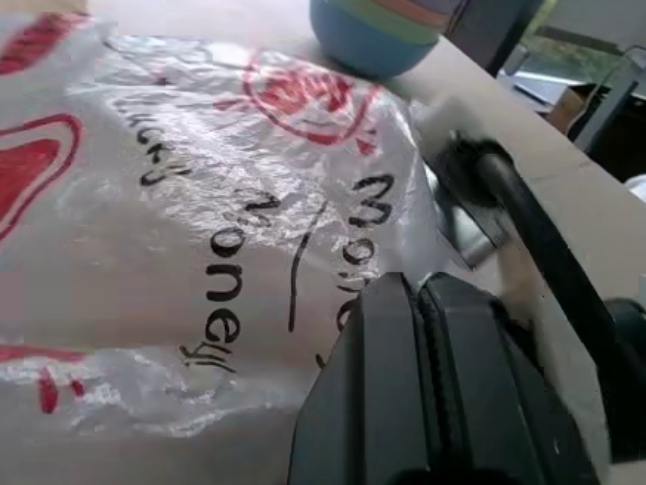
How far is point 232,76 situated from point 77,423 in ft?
0.333

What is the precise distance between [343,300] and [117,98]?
85mm

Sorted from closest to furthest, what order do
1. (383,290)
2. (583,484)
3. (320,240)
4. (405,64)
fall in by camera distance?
(583,484) → (383,290) → (320,240) → (405,64)

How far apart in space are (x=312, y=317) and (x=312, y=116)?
0.196ft

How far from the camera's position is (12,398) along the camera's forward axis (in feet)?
0.299

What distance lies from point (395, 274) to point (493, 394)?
36mm

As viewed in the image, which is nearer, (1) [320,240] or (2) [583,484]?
(2) [583,484]

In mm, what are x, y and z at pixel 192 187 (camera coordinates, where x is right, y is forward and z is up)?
(-28, 131, 12)

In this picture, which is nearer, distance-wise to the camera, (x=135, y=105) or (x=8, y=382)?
(x=8, y=382)

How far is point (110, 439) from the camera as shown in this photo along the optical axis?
88 millimetres

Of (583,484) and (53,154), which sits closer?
(583,484)

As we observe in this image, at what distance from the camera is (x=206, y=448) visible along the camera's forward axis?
0.094m

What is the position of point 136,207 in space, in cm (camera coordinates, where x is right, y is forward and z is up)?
(-3.9, 12.5, 0.7)

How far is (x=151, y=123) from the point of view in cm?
14.4

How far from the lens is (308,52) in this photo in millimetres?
512

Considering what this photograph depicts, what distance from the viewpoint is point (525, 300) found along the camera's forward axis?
121 millimetres

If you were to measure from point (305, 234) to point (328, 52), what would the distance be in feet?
1.423

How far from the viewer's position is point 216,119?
14.8 centimetres

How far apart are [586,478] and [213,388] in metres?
0.061

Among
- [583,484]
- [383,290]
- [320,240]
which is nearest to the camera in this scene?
[583,484]

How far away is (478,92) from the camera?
657mm

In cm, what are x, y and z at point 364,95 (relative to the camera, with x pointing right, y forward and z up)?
(1.1, 15.6, 3.9)

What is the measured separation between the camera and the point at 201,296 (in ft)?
0.372
